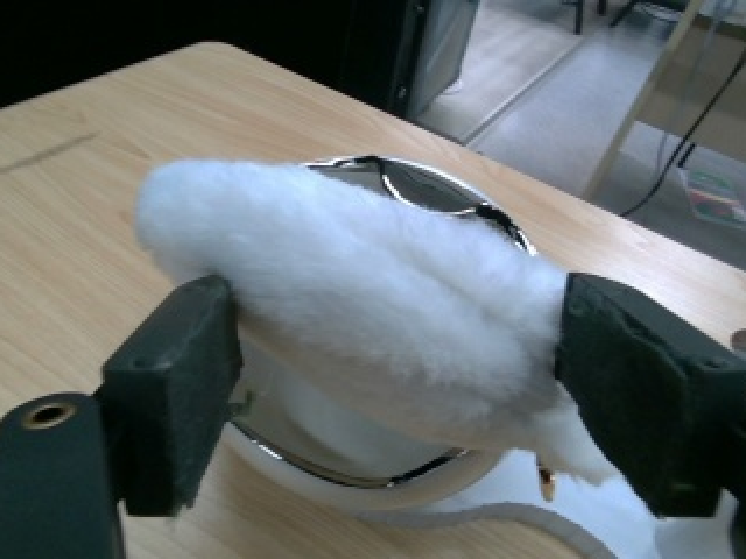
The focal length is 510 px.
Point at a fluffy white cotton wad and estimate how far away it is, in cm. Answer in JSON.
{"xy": [397, 303], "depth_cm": 9.4}
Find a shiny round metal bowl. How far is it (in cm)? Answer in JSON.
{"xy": [357, 466], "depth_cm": 14.7}
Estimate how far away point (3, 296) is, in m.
0.27
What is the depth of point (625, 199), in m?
1.56
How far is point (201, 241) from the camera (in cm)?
9.8
